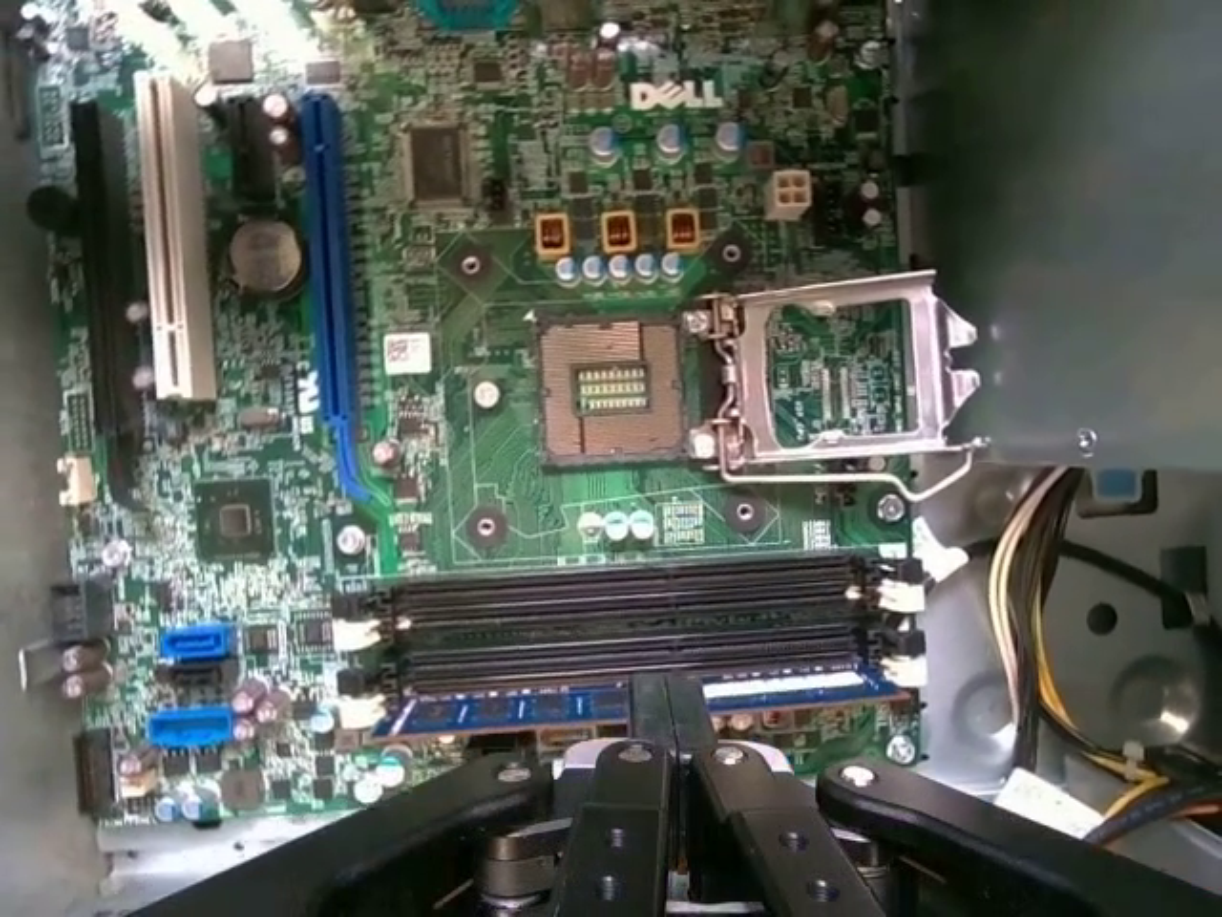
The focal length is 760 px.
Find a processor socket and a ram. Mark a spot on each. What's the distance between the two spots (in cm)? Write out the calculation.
Processor socket: pixel (608, 394), depth ≈ 21.8 cm
Ram: pixel (573, 707), depth ≈ 19.9 cm
Gap in the image plane ≈ 8.5 cm
Depth gap = 21.8 - 19.9 = 1.9 cm
Distance = √(gap in the image plane² + depth gap²) = √(8.5² + 1.9²) = 8.7 cm
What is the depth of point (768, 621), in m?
0.221
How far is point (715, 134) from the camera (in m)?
0.215
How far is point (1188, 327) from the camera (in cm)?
12.8
